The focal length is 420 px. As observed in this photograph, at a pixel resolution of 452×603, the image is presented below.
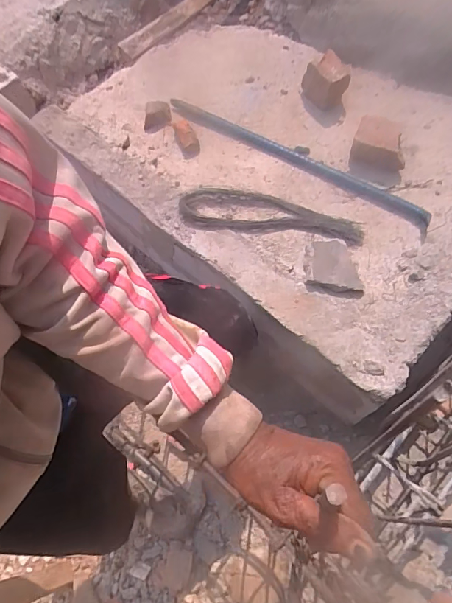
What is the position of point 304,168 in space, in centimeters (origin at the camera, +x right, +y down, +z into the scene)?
(20.0, -33.9, 107.8)

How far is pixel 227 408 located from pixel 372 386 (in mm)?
589

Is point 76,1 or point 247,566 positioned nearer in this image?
point 247,566

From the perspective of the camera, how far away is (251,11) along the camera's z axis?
1684mm

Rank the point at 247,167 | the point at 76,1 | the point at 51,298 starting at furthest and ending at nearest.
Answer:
the point at 76,1
the point at 247,167
the point at 51,298

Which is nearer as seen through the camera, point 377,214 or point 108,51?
point 377,214

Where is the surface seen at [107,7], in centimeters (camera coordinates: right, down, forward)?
(-41.1, -101.7, 146.0)

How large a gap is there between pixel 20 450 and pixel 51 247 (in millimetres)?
199

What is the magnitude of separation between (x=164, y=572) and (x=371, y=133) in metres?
1.232

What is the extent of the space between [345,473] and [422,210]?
2.818 ft

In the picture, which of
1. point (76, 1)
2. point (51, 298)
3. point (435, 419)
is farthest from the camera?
point (76, 1)

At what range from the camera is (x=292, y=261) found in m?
0.970

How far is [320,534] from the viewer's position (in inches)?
11.20

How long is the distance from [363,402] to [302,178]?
1.923ft

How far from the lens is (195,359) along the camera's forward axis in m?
0.324

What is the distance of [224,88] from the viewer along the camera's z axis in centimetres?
116.2

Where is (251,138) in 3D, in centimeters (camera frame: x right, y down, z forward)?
(6.7, -43.1, 111.8)

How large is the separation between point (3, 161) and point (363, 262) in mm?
844

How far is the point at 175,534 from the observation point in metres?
1.145

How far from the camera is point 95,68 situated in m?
1.521

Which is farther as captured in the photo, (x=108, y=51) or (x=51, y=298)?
(x=108, y=51)

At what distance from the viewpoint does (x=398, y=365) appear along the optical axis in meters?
0.851

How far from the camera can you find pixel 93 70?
1.526m
